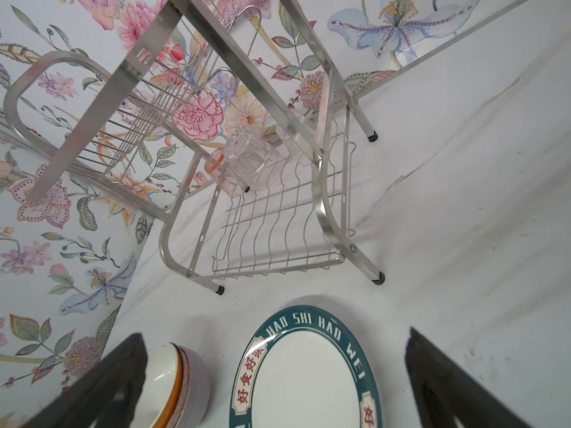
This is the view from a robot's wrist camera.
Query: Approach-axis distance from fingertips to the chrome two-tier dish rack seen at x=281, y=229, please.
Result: around 0.352 meters
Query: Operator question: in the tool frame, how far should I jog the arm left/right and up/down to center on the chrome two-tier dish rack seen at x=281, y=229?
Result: 0.021 meters right, 0.185 meters down
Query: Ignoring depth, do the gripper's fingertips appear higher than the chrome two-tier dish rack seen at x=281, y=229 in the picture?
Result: no
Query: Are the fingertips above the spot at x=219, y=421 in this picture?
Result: yes
